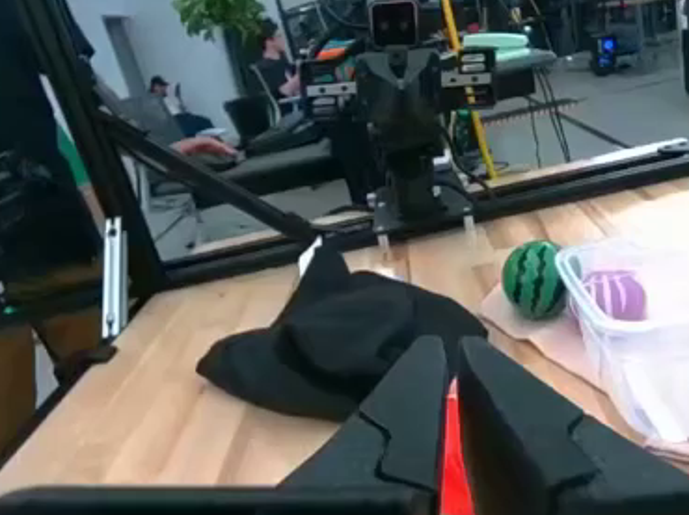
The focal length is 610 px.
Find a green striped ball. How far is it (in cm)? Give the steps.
Position in the image: (535, 289)
Opposite edges: (526, 244), (539, 318)
Span in pixels = sqrt((539 - 526)^2 + (318 - 244)^2) = 75 px
True span: about 5.8 cm
Depth = focal length * true span / span in pixels = 610 * 5.8 / 75 = 47.2 cm
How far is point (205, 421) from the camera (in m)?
0.452
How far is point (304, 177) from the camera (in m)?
1.132
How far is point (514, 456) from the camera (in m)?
0.077
